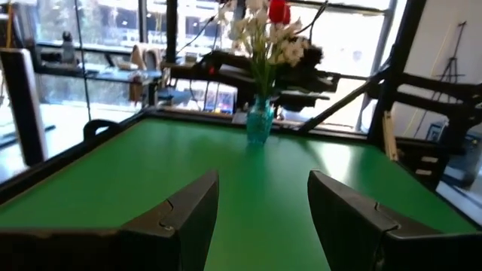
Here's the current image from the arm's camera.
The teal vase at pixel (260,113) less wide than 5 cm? No
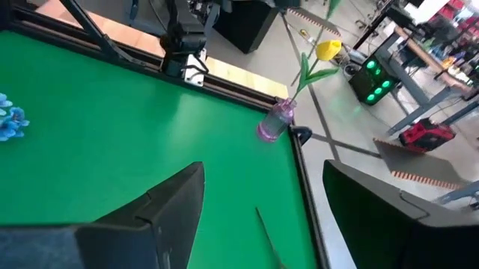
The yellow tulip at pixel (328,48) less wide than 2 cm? No
